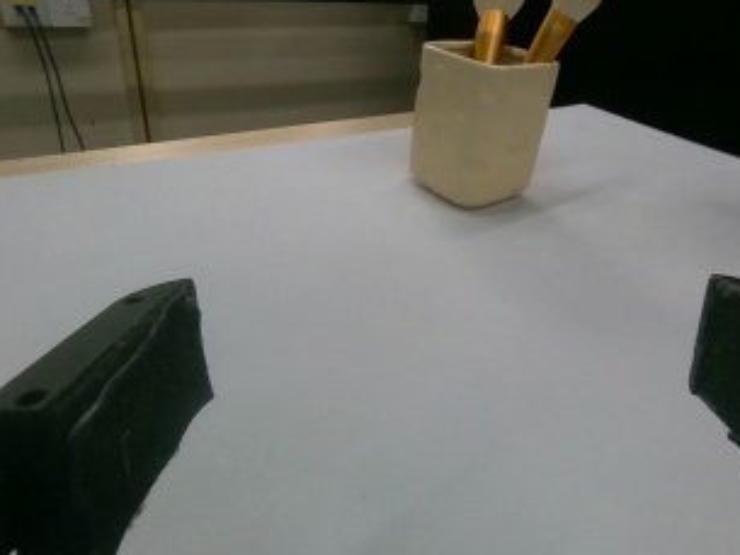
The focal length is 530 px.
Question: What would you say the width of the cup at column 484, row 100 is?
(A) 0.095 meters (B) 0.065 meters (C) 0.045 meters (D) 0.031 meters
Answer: A

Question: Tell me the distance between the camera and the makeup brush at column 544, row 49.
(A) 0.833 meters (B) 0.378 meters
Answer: B

